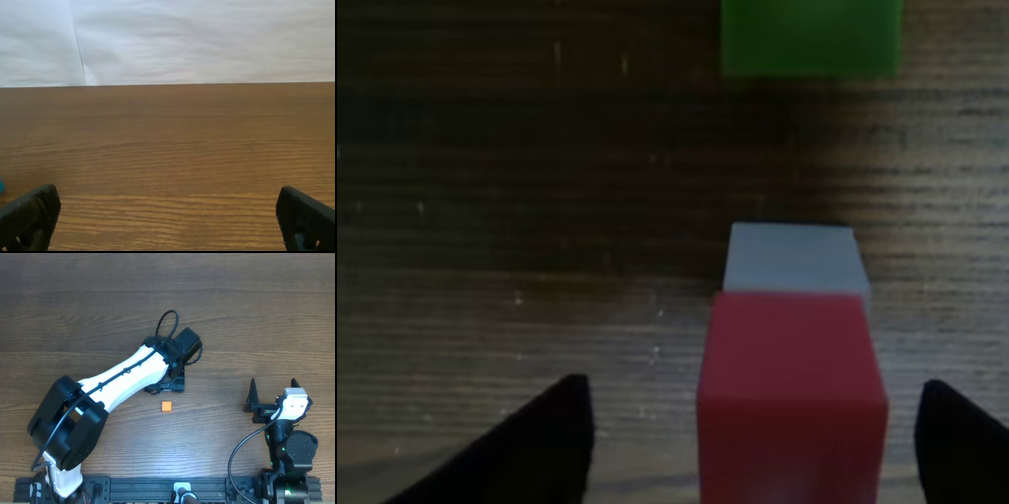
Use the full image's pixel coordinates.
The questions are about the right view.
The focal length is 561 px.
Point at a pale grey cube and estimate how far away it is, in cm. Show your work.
Location: (796, 261)
Endpoints: (728, 252), (863, 267)
Size in the image = √((863 - 728)² + (267 - 252)²) = 136 px
Physical size ≈ 2.6 cm
Depth = focal length · physical size / size in the image = 561 · 2.6 / 136 = 10.7 cm
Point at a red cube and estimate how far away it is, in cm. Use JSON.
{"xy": [787, 403], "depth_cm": 7.2}
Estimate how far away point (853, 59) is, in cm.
8.1
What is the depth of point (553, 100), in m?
0.111
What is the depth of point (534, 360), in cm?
13.5
